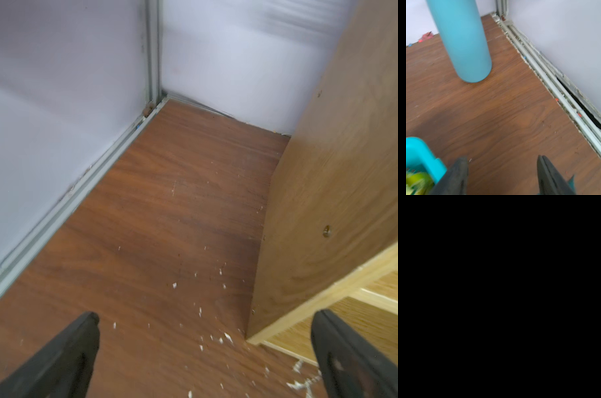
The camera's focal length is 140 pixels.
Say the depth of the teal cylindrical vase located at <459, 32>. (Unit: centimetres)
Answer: 24.4
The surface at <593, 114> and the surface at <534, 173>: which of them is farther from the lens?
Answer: surface at <593, 114>
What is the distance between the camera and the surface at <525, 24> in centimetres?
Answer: 45.1
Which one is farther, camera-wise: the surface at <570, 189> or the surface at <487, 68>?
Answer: surface at <487, 68>
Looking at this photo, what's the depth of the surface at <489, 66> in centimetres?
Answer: 36.5
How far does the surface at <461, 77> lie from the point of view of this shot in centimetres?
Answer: 35.7
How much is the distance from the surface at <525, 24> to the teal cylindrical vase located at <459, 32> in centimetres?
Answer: 28.5
